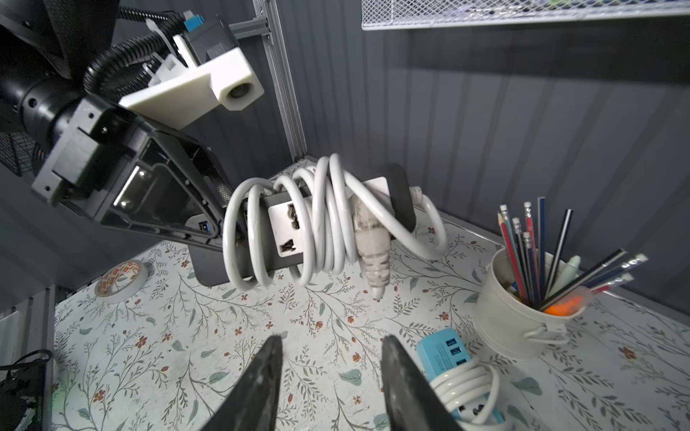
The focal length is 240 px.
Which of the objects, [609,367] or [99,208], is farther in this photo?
[609,367]

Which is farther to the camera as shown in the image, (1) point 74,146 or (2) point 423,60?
(2) point 423,60

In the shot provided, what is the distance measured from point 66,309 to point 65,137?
611 millimetres

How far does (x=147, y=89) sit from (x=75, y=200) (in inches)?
2.95

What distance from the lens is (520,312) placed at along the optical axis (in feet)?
0.900

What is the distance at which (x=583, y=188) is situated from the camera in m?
0.366

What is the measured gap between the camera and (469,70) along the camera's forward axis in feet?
1.304

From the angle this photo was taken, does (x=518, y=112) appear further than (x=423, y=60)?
No

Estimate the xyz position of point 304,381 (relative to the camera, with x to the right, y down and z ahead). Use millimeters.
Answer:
(-43, 229, 349)

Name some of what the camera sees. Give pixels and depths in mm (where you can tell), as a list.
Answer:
- blue power strip [444,348]: 293 mm
- cord [329,223]
- desk [186,335]: 428 mm
- pencil cup [519,317]: 279 mm

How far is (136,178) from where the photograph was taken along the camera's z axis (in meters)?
0.141

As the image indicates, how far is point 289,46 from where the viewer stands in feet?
2.254

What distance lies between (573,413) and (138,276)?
75.0 centimetres

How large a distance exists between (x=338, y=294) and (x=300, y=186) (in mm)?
320

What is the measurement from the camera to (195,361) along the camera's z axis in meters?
0.393

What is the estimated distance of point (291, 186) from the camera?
157 mm

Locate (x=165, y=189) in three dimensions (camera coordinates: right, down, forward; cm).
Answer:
(-10.6, -1.3, 15.2)

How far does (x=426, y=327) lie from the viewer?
0.378 m
